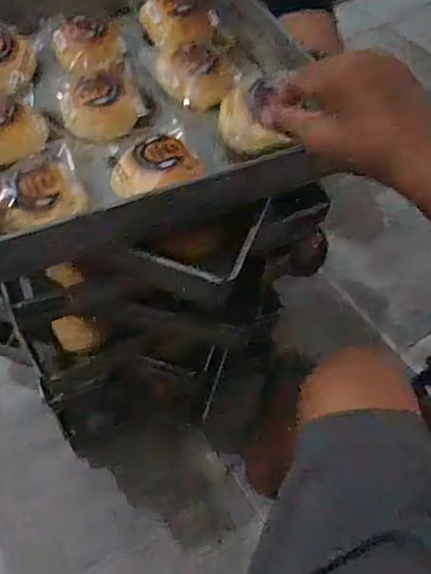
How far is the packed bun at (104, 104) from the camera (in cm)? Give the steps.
Endpoints: (61, 117), (143, 95)
True size ≈ 9.9 cm
Size in the image = √((143 - 61)² + (117 - 95)²) = 85 px
Focal length ≈ 550 px
Depth = focal length × true size / size in the image = 550 × 9.9 / 85 = 64.1 cm
